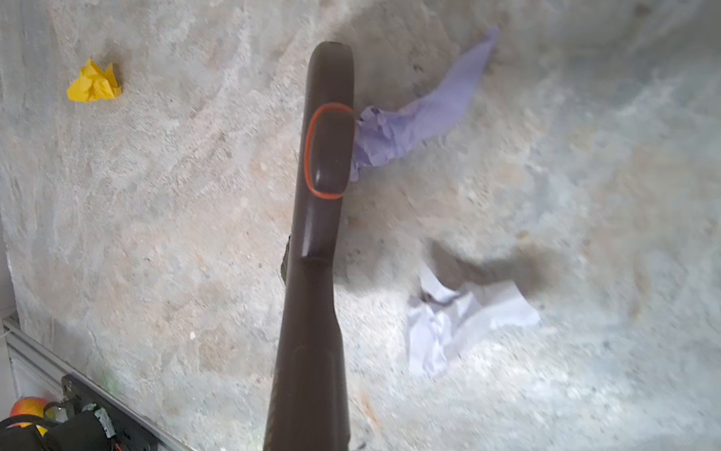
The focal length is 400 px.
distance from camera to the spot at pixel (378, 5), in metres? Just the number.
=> 0.228
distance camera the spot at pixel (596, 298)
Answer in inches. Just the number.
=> 8.2
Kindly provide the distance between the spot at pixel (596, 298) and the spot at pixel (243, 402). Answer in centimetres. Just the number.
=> 27.0
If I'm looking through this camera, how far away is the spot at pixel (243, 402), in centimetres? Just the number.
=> 33.1
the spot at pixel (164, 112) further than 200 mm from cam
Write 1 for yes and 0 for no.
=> 1
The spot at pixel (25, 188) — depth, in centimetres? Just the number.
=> 45.1
